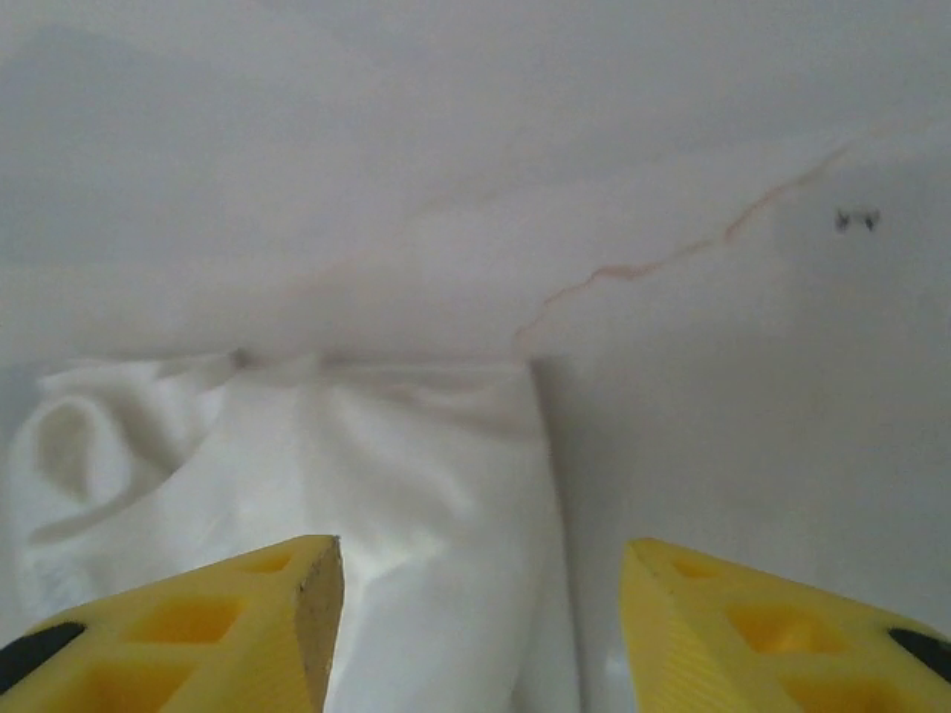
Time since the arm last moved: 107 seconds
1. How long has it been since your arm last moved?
107 seconds
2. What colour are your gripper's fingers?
Yellow
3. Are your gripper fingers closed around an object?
No, the fingers are apart and nothing is held between them.
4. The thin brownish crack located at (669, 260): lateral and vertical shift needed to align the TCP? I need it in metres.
right: 0.037, up: 0.038
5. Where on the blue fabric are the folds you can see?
The fabric is white, not blue.
